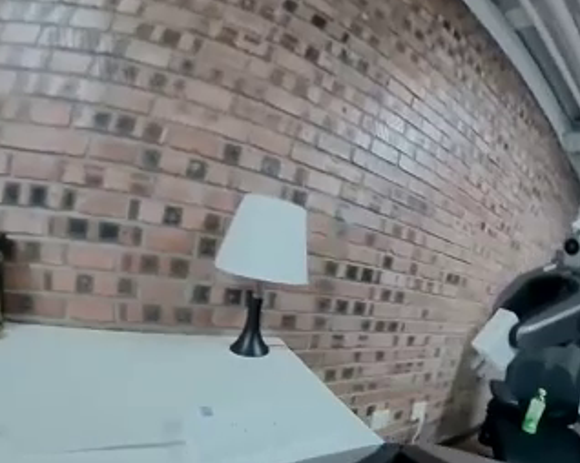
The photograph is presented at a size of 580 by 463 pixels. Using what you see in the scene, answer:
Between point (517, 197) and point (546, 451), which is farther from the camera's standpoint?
point (517, 197)

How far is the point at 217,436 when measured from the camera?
1.028 ft

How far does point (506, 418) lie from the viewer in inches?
28.60

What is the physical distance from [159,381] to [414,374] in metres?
0.971

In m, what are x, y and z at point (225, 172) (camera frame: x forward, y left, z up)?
(0.729, 0.159, 0.145)

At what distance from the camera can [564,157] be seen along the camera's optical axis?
58.14 inches

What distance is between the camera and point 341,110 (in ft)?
2.729

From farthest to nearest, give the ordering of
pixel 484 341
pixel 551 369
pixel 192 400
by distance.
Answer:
pixel 551 369 > pixel 192 400 > pixel 484 341

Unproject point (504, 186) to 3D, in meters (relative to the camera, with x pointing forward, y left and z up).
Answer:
(1.154, -1.044, 0.299)

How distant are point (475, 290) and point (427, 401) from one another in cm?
60.4

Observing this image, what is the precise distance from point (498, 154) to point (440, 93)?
0.479 meters

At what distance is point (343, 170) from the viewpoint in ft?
2.753

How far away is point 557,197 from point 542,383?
1481 millimetres

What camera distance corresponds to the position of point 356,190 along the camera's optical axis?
857 millimetres

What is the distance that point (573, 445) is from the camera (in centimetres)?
46.3

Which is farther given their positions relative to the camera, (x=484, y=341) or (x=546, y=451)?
(x=546, y=451)

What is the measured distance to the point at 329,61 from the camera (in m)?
0.813

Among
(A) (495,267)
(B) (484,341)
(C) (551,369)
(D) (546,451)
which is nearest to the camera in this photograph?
(B) (484,341)

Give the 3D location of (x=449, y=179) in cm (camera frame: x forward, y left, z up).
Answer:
(100.0, -60.9, 24.0)

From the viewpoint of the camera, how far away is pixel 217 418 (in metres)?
0.356

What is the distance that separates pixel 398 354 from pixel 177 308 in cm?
77.9

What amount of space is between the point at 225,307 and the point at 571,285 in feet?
2.376
